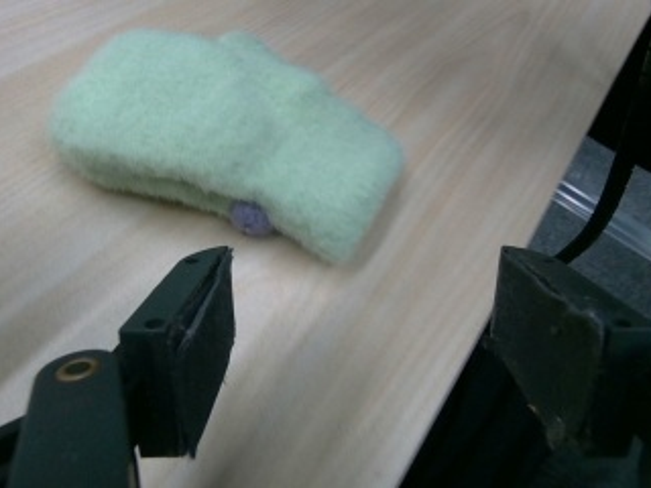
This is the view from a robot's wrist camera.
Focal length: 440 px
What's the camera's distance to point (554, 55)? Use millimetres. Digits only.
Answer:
241
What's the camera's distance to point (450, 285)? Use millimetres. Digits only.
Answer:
154
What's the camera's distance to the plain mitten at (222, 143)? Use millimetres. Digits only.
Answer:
134
